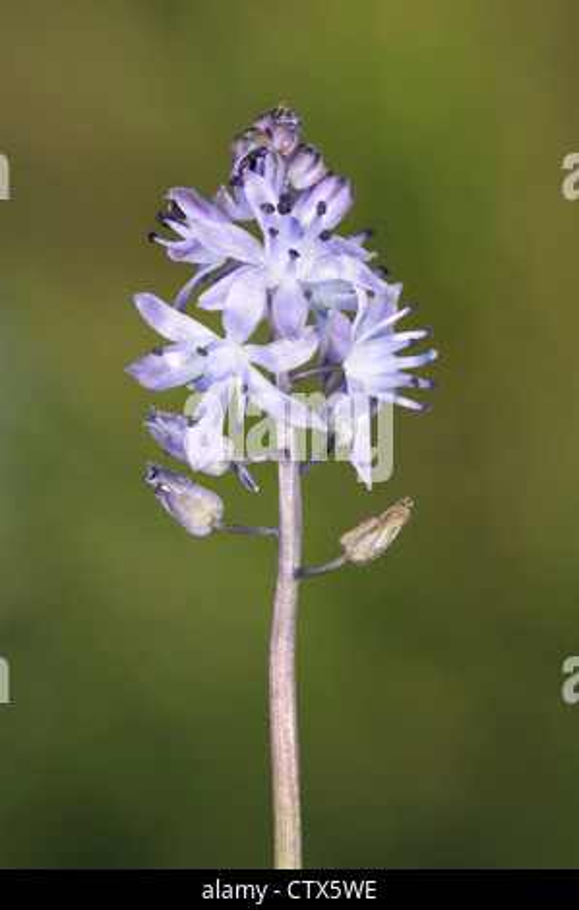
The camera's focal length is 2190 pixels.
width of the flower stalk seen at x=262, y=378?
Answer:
Best guess: 1.6 cm.
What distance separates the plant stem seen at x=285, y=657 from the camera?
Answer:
11.6 cm or so.
